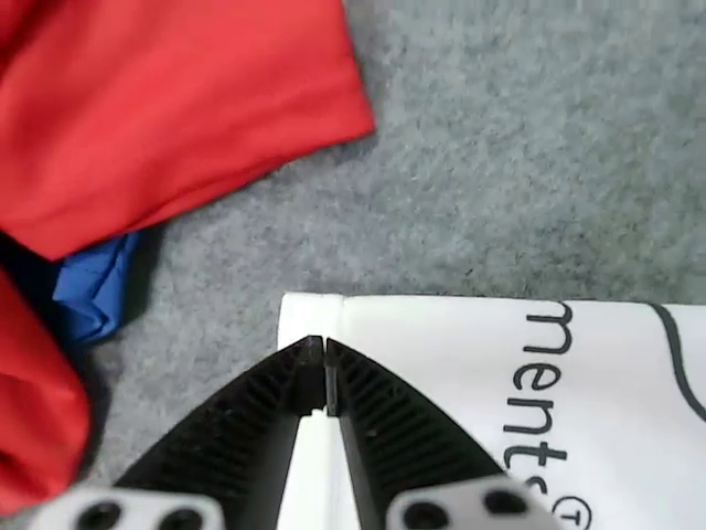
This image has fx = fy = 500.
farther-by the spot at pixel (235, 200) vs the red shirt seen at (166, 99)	0.023 metres
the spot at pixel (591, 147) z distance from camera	0.145 metres
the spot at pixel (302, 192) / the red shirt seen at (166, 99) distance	0.045 metres
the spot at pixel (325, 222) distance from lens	0.153 metres
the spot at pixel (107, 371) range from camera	0.162 metres
